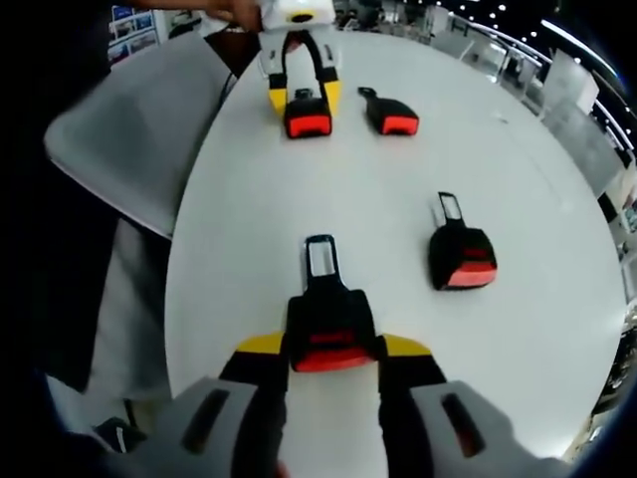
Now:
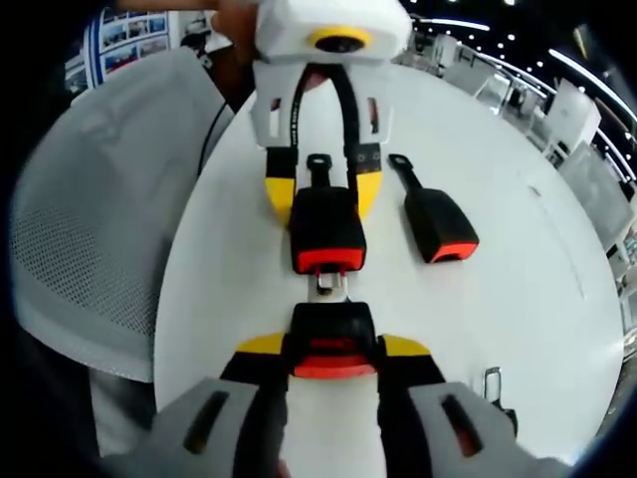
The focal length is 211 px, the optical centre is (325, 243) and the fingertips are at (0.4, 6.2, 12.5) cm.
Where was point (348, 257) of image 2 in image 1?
[321, 123]
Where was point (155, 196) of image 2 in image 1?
[176, 141]
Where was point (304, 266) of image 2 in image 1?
[293, 133]
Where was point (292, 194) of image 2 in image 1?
[285, 99]
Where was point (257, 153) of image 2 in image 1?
[263, 82]
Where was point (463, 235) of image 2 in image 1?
[405, 114]
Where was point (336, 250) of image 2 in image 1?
[313, 120]
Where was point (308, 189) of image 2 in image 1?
[296, 101]
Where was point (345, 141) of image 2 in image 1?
[316, 72]
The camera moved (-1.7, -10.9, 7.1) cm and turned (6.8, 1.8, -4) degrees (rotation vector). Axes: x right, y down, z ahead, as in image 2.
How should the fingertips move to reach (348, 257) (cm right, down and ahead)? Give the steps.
Same point in image 1: (321, 123)
Lens distortion: too large to triangulate
Depth ≈ 13.7 cm
Right of the camera = (x - centre x) * depth / focal length = (348 - 325) * 13.7 / 211 = 1.5 cm
Down from the camera = (y - centre y) * depth / focal length = (257 - 243) * 13.7 / 211 = 0.9 cm
From the fingertips = (right, down, depth) - fingertips = (1.5, 0.9, 13.7) - (0.4, 6.2, 12.5) = (1.1, -5.3, 1.2) cm
Between the fingers? no
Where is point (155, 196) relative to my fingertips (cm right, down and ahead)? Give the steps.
Same point in image 1: (176, 141)
Lens distortion: too large to triangulate
Depth ≈ 17.6 cm
Right of the camera ≈ -19.1 cm
Down from the camera ≈ -5.2 cm
From the fingertips = (right, down, depth) - fingertips = (-19.1, -5.2, 17.6) - (0.4, 6.2, 12.5) = (-19.5, -11.4, 5.1) cm
Between the fingers? no
